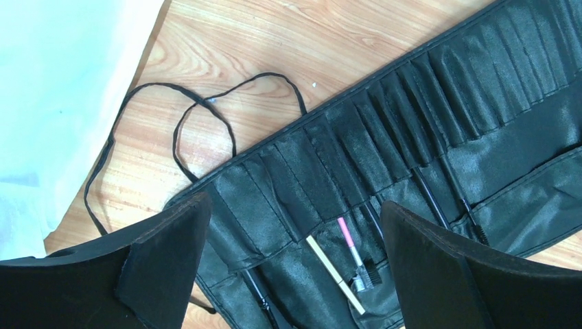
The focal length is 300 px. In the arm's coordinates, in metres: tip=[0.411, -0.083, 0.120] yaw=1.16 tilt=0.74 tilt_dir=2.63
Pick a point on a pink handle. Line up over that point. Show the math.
Pink handle: at (340, 219)
Spot straight below the gripper: (285, 172)
Error right in the picture ≈ 0.048 m
Error up in the picture ≈ -0.041 m
Picture right, in the arm's axes = (cos(yaw), sin(yaw)) = (cos(1.16), sin(1.16)) = (0.399, 0.917)
Picture up, in the arm's axes = (-sin(yaw), cos(yaw)) = (-0.917, 0.399)
Move = error right × picture right + error up × picture up = 0.048 × (0.399, 0.917) + (-0.041) × (-0.917, 0.399) = (0.057, 0.028) m
Goal = tip + move = (0.411, -0.083) + (0.057, 0.028) = (0.468, -0.055) m
Length of the move = √(0.057² + 0.028²) = 0.064 m
Lined up before moving (within 0.02 m)? 0.064 ≥ 0.02, so no
